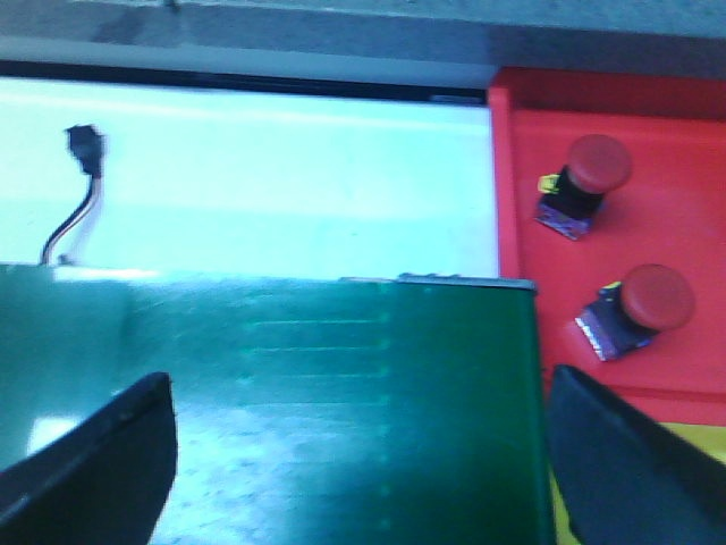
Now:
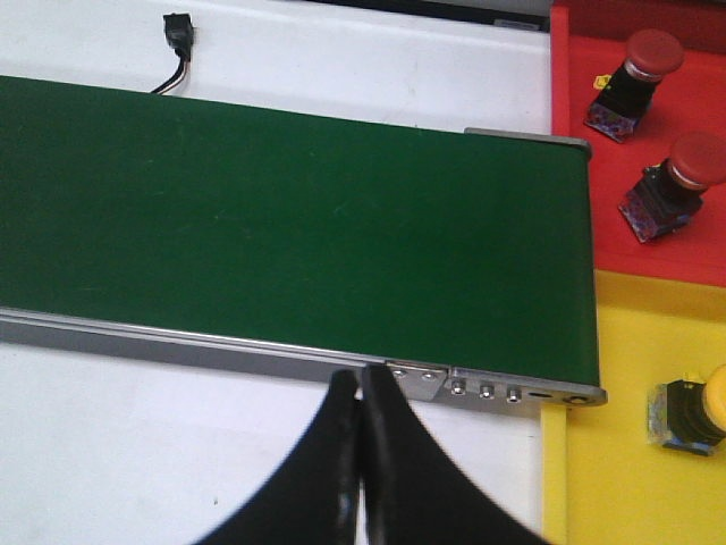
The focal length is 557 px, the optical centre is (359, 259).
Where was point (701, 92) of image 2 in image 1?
[657, 168]
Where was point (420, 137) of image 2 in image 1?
[350, 292]
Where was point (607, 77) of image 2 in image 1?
[553, 178]
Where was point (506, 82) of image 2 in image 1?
[448, 173]
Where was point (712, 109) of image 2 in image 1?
[670, 188]
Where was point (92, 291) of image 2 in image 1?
out of view
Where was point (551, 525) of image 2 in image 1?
out of view
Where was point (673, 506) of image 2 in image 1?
out of view
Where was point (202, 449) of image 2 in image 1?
out of view
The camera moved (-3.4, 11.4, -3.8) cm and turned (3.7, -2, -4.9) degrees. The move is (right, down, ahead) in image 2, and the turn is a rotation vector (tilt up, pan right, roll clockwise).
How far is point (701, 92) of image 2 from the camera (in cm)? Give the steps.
Same point in image 1: (657, 168)
Lens distortion: small
Without the rotation = (657, 168) rotated by (-3.7, 2, 4.9) degrees = (686, 230)
Shift in y = 230 − 92 = 138 px
Pixels from centre = 230 − 259 = -29 px
Depth = (focal length × move down − pixels from centre × move ahead) ÷ shift = (557 × 11.4 − (-29) × (-3.8)) ÷ 138 = (6349.8 − 110.2) ÷ 138 = 6239.6 ÷ 138 = 45.2 cm
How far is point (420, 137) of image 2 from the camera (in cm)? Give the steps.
Same point in image 1: (350, 292)
Lens distortion: small
Without the rotation = (350, 292) rotated by (-3.7, 2, 4.9) degrees = (365, 328)
Shift in y = 328 − 137 = 191 px
Pixels from centre = 328 − 259 = 69 px
Depth = (focal length × move down − pixels from centre × move ahead) ÷ shift = (557 × 11.4 − 69 × (-3.8)) ÷ 191 = (6349.8 − (-262.2)) ÷ 191 = 6612 ÷ 191 = 34.6 cm
